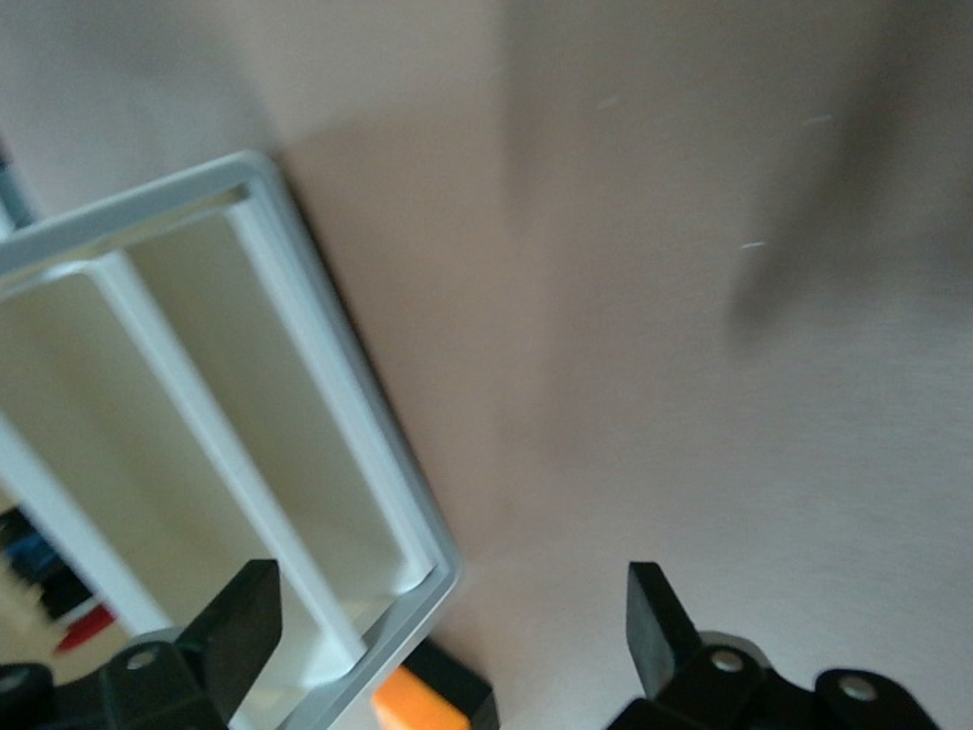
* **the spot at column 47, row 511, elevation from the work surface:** 15.9 cm
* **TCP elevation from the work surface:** 10.2 cm
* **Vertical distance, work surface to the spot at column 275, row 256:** 2.3 cm
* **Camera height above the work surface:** 16.8 cm
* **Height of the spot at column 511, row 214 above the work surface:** 0.0 cm
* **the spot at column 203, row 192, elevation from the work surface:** 4.5 cm
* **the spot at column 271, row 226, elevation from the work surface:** 1.9 cm
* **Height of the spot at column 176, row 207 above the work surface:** 5.8 cm
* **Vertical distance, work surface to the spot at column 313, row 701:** 11.6 cm
